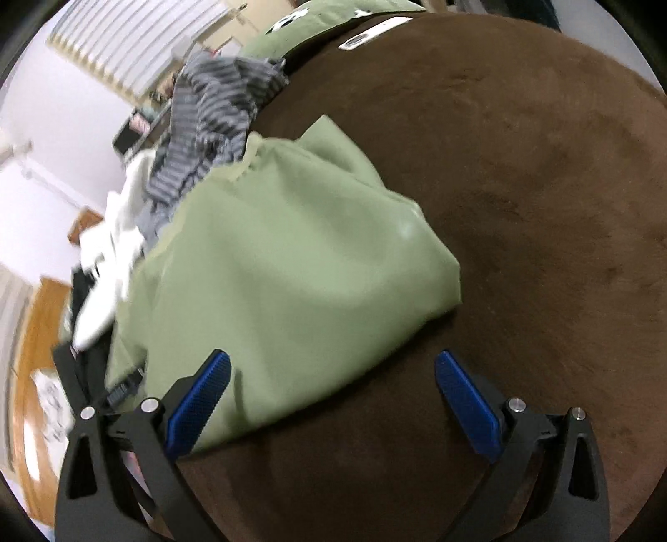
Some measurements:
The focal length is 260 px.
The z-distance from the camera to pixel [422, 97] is 18.6 centimetres.
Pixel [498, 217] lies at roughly 11.3 centimetres from the camera.
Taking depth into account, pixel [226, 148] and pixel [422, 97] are 30.5 centimetres apart.
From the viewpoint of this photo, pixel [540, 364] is 7.5 centimetres away.
